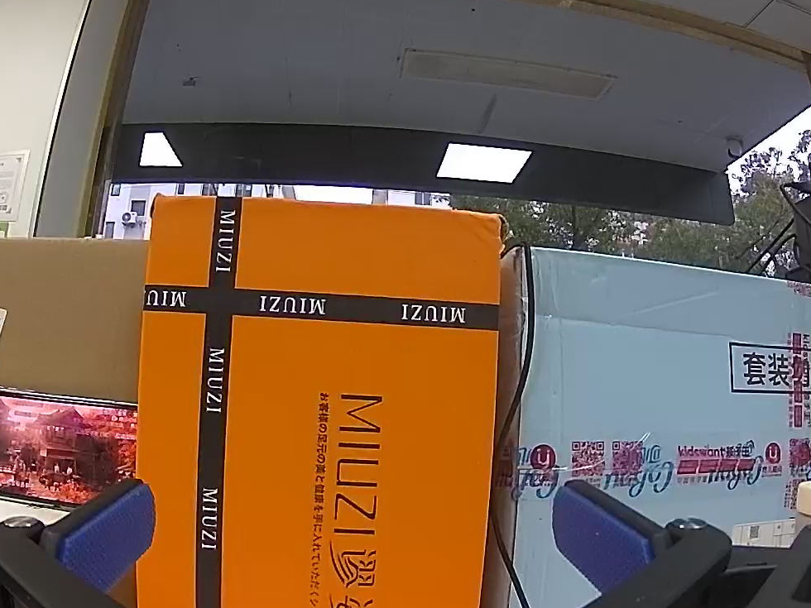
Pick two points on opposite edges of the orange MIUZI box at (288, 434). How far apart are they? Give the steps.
Real size ≈ 20.5 cm
Edge pixels: (139, 428), (492, 443)
Size in the image = √((492 − 139)² + (443 − 428)²) = 353 px
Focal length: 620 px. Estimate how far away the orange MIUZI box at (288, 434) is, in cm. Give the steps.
Depth = focal length × real size / size in the image = 620 × 20.5 / 353 = 36.0 cm
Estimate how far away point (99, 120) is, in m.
2.13
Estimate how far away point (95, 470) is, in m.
0.38
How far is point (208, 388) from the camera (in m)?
0.34
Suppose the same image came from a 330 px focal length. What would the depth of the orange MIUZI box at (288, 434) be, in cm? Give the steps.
Depth = focal length × real size / size in the image = 330 × 20.5 / 353 = 19.2 cm
